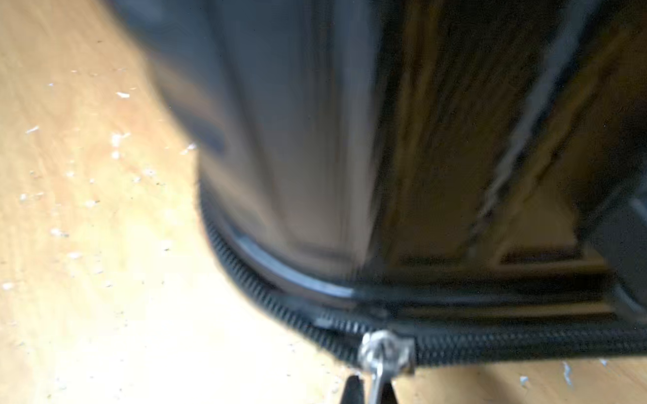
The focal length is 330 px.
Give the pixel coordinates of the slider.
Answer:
(386, 351)

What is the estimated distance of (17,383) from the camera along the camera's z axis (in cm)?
18.0

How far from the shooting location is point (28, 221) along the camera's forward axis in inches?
9.09

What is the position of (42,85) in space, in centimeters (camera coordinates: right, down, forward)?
(-23.7, -9.1, 30.3)

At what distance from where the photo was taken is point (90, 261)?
0.213 m

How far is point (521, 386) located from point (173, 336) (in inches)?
7.24

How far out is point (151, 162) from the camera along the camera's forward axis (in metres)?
0.253

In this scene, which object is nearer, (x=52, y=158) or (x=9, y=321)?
(x=9, y=321)

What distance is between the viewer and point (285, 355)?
6.94 inches

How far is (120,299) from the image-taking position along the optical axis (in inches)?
7.86

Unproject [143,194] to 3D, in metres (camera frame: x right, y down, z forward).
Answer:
(-0.121, -0.005, 0.237)

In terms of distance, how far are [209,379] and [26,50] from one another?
343mm

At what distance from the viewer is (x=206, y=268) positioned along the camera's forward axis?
0.206 m

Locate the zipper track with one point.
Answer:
(595, 345)

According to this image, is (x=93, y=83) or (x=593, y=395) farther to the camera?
(x=93, y=83)

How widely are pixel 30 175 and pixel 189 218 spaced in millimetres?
124

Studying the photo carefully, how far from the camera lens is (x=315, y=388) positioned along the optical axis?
0.547ft

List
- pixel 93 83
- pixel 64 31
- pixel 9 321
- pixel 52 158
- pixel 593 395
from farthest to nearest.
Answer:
pixel 64 31 > pixel 93 83 > pixel 52 158 > pixel 9 321 > pixel 593 395

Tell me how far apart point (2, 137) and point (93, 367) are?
0.649 feet
